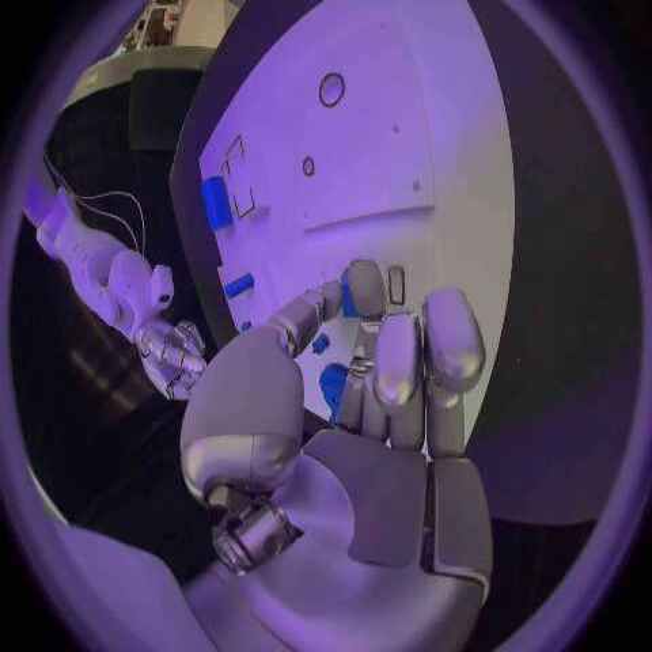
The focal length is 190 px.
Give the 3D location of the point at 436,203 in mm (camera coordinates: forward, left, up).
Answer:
(94, -70, 64)

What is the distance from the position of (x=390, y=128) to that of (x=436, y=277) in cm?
8.5

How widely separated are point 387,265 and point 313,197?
2.97 inches

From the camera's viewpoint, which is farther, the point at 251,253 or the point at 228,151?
the point at 251,253

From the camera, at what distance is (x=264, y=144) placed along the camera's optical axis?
147 millimetres

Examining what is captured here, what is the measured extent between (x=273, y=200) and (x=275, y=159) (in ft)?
0.113

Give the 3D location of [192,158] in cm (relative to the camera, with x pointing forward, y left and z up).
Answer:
(25.6, 27.8, 28.2)

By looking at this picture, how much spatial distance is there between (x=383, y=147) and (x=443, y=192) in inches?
1.74

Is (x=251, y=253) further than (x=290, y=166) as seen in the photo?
Yes

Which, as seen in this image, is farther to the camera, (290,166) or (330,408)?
(330,408)

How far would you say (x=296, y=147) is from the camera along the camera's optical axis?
4.99 inches

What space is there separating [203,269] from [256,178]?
313mm

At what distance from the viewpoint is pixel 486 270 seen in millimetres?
89

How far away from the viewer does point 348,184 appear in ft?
0.381

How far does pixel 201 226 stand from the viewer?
0.307 metres

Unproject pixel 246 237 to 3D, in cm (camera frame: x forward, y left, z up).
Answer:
(21.8, 10.5, 9.6)

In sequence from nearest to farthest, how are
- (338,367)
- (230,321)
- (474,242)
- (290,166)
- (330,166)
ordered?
(474,242) < (330,166) < (290,166) < (338,367) < (230,321)

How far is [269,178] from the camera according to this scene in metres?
0.161

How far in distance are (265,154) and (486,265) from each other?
0.210 m

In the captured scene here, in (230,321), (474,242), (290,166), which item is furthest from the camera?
(230,321)

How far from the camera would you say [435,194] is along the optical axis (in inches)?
3.60

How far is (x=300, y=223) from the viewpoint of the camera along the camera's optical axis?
155 mm

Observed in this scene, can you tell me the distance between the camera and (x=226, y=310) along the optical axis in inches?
14.28
